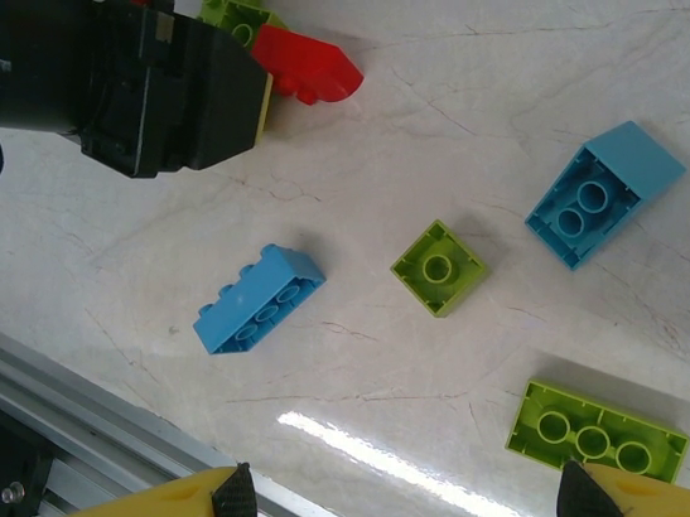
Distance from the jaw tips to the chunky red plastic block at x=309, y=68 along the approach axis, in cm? The chunky red plastic block at x=309, y=68: 19.4 centimetres.
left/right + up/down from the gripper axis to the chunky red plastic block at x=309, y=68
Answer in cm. In the end effector's frame, pointing the fingers straight at the chunky red plastic block at x=309, y=68 calls for a shift of 4.5 centimetres left and 6.9 centimetres up.
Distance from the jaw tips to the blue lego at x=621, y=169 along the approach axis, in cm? The blue lego at x=621, y=169: 12.0 centimetres.
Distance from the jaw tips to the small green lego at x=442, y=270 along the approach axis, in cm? The small green lego at x=442, y=270: 14.5 centimetres.
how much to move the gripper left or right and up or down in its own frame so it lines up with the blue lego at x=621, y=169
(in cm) In the end effector's frame, pointing the fingers straight at the blue lego at x=621, y=169 calls for a shift of 8.1 centimetres right and 3.6 centimetres up.
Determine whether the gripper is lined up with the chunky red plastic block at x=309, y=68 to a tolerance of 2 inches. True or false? False
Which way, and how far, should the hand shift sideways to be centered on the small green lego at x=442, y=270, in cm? For the small green lego at x=442, y=270: 1.8 centimetres right.
